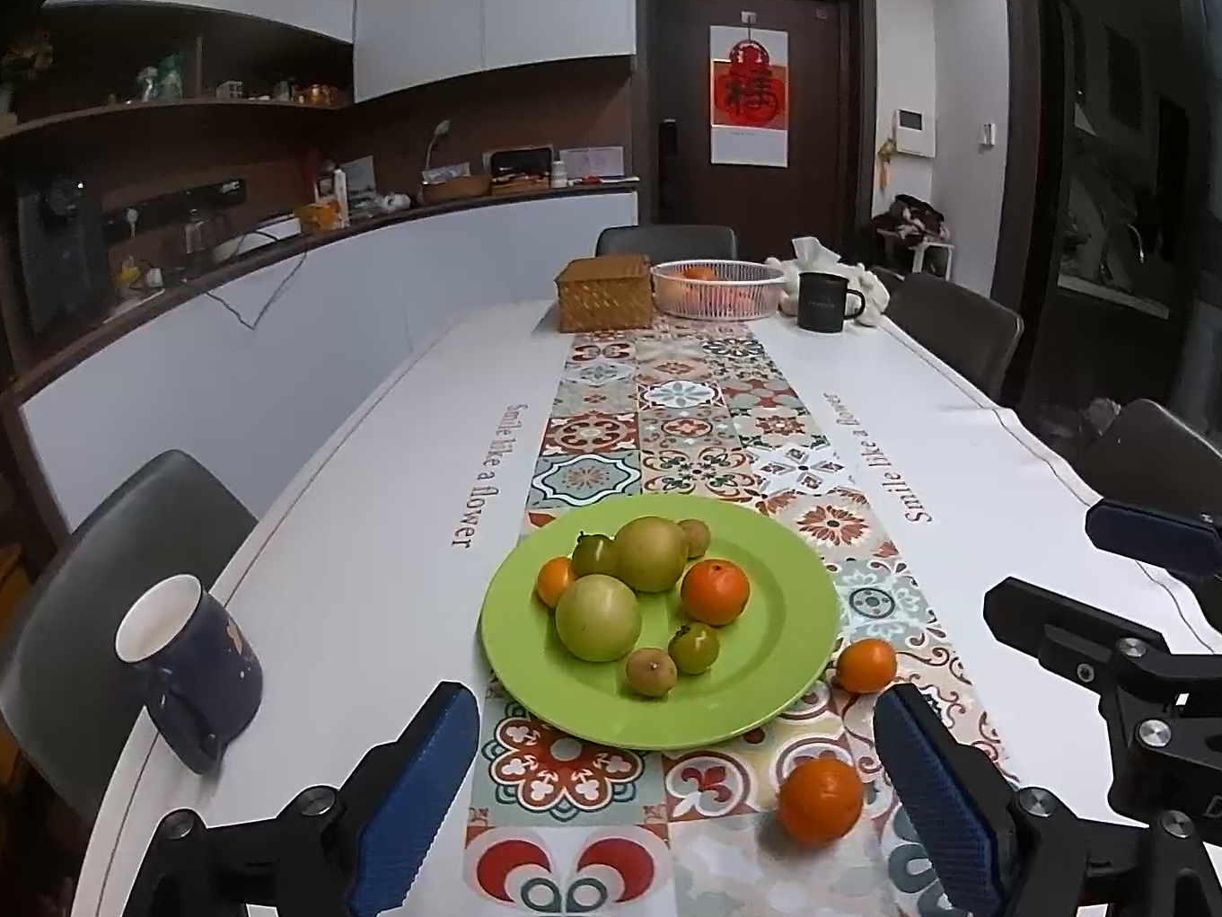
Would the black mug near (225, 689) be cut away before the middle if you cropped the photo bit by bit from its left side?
Yes.
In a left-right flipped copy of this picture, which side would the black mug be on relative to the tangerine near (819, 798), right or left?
Right.
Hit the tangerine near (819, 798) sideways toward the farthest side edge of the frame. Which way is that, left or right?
Left.
